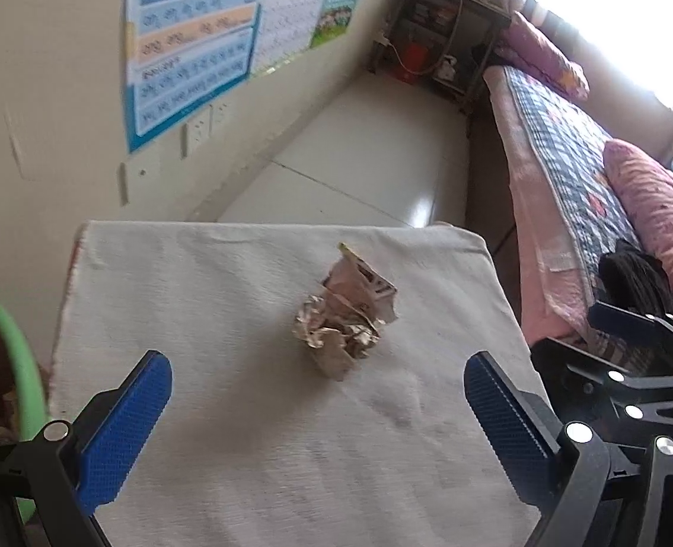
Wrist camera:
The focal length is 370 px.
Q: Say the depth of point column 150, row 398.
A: The range from the camera to point column 150, row 398 is 3.7 in.
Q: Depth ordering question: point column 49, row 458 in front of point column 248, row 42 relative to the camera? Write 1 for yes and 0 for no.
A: 1
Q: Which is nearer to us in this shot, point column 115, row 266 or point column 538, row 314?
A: Of point column 115, row 266 and point column 538, row 314, the shallower in depth is point column 115, row 266.
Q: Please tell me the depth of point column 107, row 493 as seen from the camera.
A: Point column 107, row 493 has a depth from the camera of 2.5 in.
